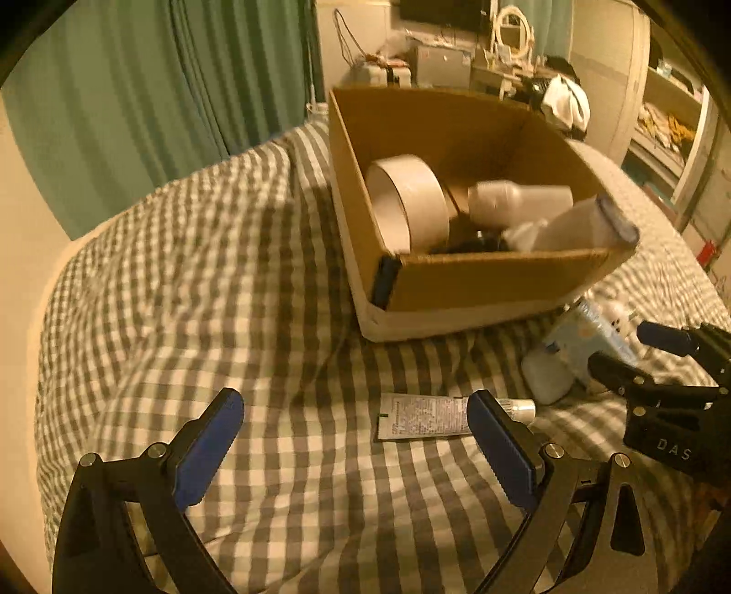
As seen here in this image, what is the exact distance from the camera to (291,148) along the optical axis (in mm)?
358

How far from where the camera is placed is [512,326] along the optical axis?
8.81 inches

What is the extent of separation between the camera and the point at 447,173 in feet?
0.94

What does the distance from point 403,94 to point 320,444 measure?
11.49 inches

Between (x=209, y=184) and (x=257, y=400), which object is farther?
(x=209, y=184)

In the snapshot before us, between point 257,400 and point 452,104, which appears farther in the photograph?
point 452,104

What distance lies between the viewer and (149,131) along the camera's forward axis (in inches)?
33.21

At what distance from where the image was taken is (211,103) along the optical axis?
1.36 meters

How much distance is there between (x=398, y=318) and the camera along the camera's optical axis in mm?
152

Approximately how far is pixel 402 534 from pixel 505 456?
0.296 feet

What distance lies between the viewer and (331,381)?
195 millimetres

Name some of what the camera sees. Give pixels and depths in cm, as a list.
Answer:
- white tube (429, 416): 18.5 cm
- checked bed cover (205, 283): 20.7 cm
- white bottle (521, 201): 20.1 cm
- cardboard box (480, 283): 13.0 cm

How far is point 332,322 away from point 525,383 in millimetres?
166

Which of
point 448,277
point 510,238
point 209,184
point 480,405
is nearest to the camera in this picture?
point 480,405

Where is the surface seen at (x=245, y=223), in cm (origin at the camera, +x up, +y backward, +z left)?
(8.5, -25.1, 10.6)

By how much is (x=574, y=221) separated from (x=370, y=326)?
0.541 feet

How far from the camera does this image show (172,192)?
0.32 meters

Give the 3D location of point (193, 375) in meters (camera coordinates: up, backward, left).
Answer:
(-0.042, -0.158, 0.104)
